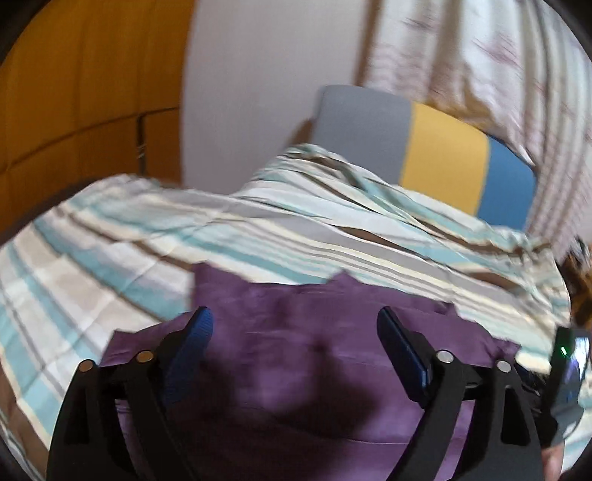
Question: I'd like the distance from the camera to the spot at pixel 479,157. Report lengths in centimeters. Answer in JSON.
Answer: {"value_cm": 69.9}

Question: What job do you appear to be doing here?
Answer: It looks like I'm handling a purple cloth on a bed, perhaps to fold or spread it.

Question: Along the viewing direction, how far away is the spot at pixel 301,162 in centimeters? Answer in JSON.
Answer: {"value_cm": 72.5}

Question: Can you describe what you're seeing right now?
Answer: I see my two black gripper fingers in front of a purple cloth on a bed with a striped cover, with a grey, yellow and blue headboard or cushion, a patterned curtain and an orange-brown panelled piece of furniture behind.

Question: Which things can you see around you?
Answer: I can see a purple cloth, a striped bed cover, a grey, yellow and blue padded piece, a curtain, orange-brown panels and a small black device with a lit screen.

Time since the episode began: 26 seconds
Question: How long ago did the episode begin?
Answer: 26 seconds ago.

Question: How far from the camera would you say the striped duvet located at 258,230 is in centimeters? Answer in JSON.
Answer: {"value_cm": 37.1}

